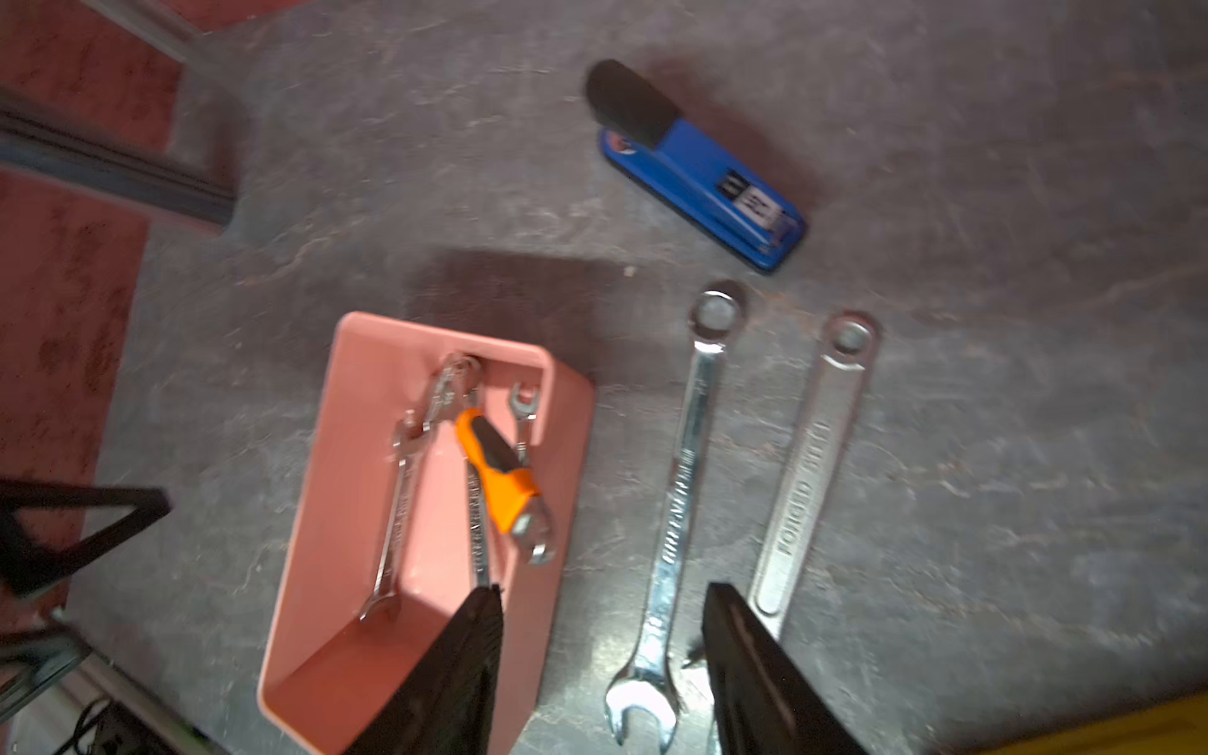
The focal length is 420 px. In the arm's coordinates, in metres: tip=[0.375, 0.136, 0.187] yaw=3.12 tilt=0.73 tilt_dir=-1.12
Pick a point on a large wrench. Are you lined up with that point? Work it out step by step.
Large wrench: pixel (639, 687)
Spot straight below the gripper: (709, 510)
Offset right in the image ~ -0.044 m
Offset up in the image ~ -0.098 m
Image right, in the arm's axes = (cos(yaw), sin(yaw)) = (cos(3.12), sin(3.12)) = (-1.000, 0.022)
Image up, in the arm's axes = (-sin(yaw), cos(yaw)) = (-0.022, -1.000)
Move = offset right * image right + offset up * image up = -0.044 * (-1.000, 0.022) + (-0.098) * (-0.022, -1.000) = (0.046, 0.097) m
New position = tip + move = (0.375, 0.136) + (0.046, 0.097) = (0.421, 0.233) m
Length of the move = sqrt(0.046**2 + 0.097**2) = 0.107 m
Lined up (within 0.02 m)? 0.107 >= 0.02, so no
